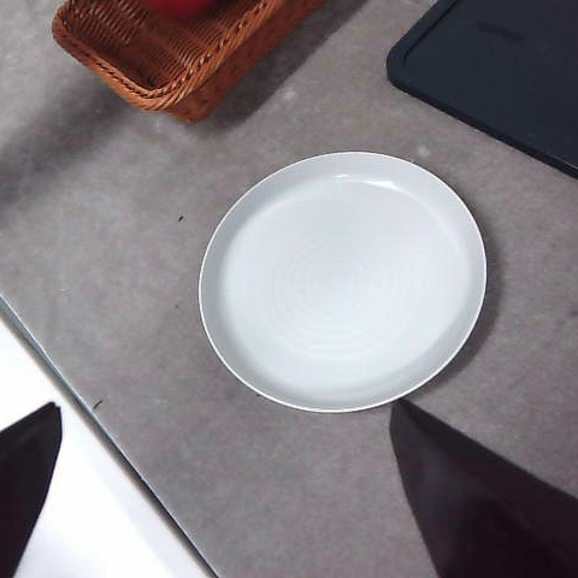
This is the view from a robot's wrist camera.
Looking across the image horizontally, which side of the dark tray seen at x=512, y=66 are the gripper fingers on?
left
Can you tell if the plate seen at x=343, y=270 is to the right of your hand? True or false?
true
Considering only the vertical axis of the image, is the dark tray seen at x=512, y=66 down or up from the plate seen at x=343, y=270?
up
